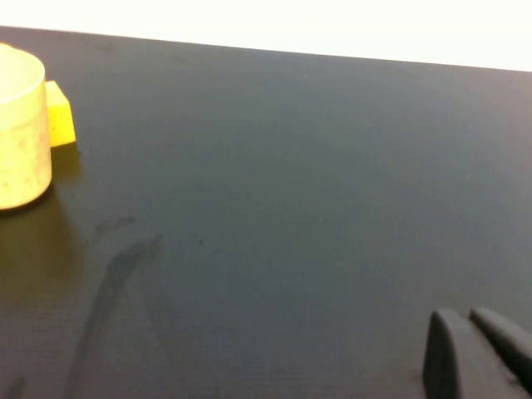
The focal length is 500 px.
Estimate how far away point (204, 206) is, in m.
0.363
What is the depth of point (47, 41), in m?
0.530
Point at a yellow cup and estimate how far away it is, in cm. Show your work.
Location: (21, 137)
Edges: (25, 52), (25, 204)
Apparent span = 204 - 52 = 152 px
True span ≈ 10.3 cm
Distance = focal length · true span / apparent span = 500 · 10.3 / 152 = 33.9 cm
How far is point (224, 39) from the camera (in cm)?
58.6
